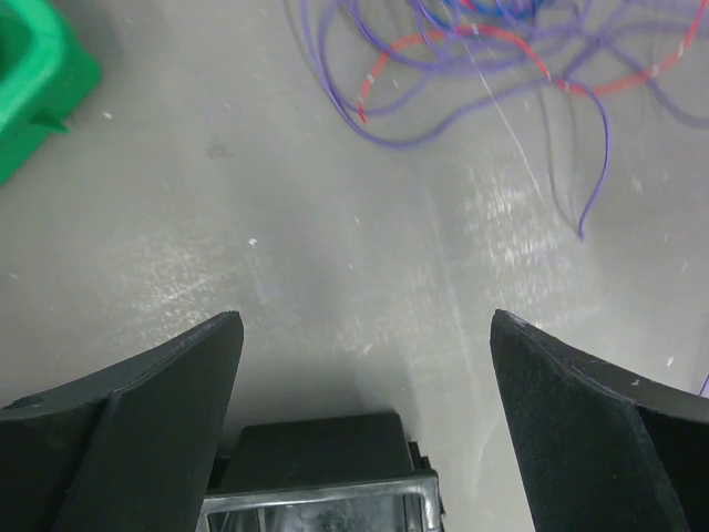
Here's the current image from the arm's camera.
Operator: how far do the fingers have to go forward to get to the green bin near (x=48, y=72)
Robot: 9.7 centimeters along the approach axis.
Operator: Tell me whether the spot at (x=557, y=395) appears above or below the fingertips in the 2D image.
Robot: The spot at (x=557, y=395) appears below the fingertips in the 2D image.
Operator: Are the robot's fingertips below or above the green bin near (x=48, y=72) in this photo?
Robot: In the photo, the robot's fingertips are below the green bin near (x=48, y=72).
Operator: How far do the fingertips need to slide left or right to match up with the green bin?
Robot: Maybe 13.4 centimeters left.
